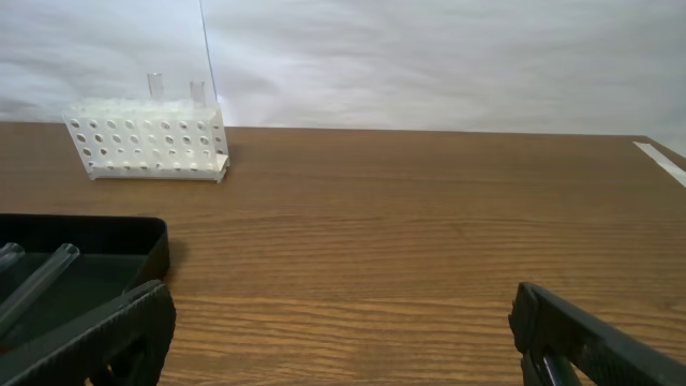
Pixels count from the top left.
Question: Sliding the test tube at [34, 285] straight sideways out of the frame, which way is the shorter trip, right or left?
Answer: left

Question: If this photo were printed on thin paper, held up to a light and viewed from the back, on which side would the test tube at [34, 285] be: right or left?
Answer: right

